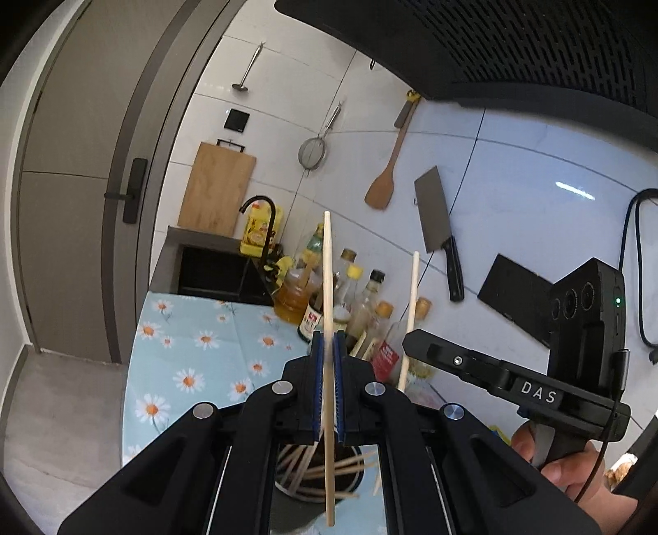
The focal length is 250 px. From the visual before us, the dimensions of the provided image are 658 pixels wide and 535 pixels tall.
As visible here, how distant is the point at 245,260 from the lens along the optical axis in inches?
41.93

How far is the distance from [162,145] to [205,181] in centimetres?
25.7

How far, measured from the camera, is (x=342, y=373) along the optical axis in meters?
0.087

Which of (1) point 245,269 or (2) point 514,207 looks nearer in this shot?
(2) point 514,207

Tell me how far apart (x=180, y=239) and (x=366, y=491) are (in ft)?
3.437

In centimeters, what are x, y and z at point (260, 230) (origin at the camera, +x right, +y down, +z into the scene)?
(-30.3, -19.4, 105.3)

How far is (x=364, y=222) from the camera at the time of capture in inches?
27.59

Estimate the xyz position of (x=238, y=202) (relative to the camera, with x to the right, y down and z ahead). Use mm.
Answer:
(-394, -310, 1005)

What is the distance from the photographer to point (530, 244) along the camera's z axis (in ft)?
1.070

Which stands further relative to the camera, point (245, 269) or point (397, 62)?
point (245, 269)

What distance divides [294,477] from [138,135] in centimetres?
117.8

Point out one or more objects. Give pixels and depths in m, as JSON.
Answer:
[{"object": "daisy tablecloth", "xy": [197, 350], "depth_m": 0.460}]

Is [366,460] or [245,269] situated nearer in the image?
[366,460]

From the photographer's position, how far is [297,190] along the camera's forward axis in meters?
1.116

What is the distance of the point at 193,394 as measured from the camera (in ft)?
1.177

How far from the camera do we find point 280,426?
2.61 inches

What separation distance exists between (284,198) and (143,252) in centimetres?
70.4

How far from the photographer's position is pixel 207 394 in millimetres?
373
